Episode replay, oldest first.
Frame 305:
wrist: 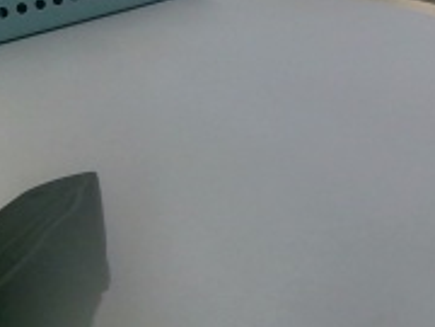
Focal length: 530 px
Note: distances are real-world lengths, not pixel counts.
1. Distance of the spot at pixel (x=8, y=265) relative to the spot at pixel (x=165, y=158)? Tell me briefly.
Somewhere around 21.6 centimeters.
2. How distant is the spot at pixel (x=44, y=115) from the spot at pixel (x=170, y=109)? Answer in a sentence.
They're about 7.4 centimeters apart.
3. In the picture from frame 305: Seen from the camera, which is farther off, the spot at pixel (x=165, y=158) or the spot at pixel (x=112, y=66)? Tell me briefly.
the spot at pixel (x=112, y=66)
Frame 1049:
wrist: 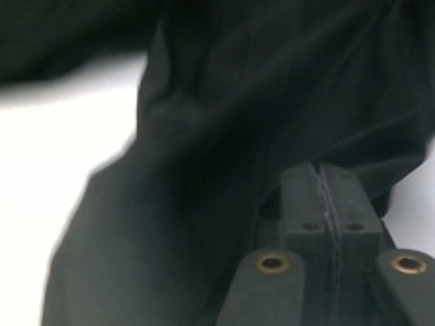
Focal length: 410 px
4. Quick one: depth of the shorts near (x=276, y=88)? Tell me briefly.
Somewhere near 16.8 centimeters.
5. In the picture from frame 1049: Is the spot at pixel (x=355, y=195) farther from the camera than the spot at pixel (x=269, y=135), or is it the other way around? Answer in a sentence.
The spot at pixel (x=269, y=135) is farther.
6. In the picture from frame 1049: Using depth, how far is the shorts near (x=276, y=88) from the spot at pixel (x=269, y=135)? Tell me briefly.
Close to 2.1 centimeters.
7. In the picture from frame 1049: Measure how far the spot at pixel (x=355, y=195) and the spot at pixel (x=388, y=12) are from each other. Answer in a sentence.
I get 12.3 centimeters.
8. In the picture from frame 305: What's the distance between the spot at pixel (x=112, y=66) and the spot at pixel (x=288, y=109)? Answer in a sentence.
It's about 13.9 centimeters.
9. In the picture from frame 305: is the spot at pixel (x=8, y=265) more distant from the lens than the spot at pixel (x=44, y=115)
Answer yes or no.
no
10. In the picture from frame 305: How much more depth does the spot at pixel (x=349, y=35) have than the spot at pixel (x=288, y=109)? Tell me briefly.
Estimated 9.9 centimeters.
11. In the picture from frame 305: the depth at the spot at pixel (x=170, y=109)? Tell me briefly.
Roughly 33.0 centimeters.
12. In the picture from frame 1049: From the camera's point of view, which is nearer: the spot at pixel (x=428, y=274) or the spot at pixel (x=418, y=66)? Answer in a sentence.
The spot at pixel (x=428, y=274) is closest.
